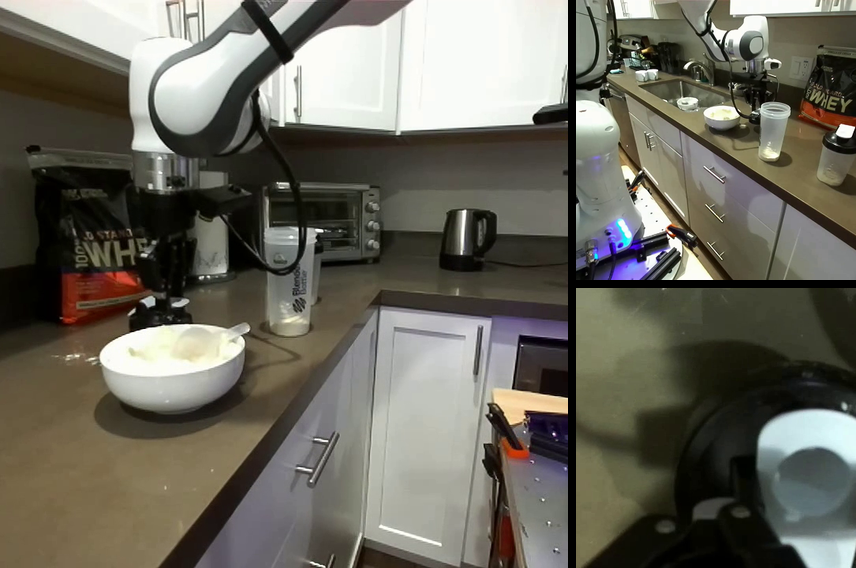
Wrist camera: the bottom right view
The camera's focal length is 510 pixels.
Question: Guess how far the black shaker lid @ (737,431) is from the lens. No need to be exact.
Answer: ~17 cm

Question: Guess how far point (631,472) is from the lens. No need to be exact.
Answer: ~27 cm

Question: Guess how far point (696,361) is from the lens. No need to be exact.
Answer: ~24 cm

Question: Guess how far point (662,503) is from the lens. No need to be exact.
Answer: ~27 cm

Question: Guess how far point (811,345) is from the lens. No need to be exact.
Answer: ~23 cm

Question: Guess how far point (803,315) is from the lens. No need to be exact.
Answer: ~23 cm

